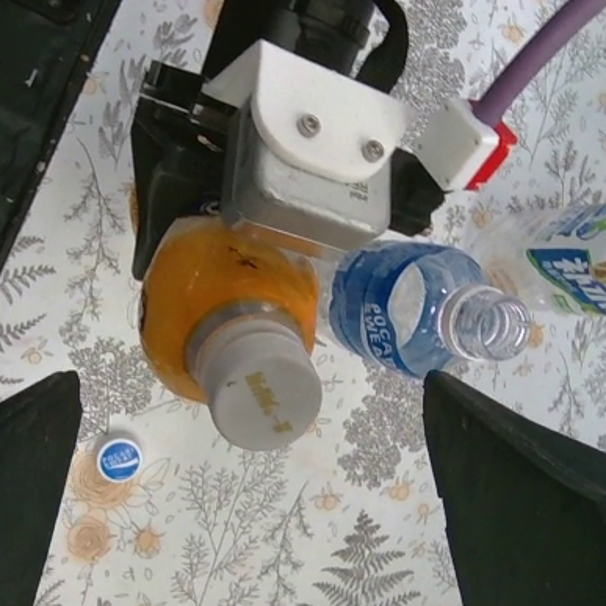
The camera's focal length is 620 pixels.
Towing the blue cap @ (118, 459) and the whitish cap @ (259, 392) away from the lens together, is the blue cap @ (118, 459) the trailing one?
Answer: no
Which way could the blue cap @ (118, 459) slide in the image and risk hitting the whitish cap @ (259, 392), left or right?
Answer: right
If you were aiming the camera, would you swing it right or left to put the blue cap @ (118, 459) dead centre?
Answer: left
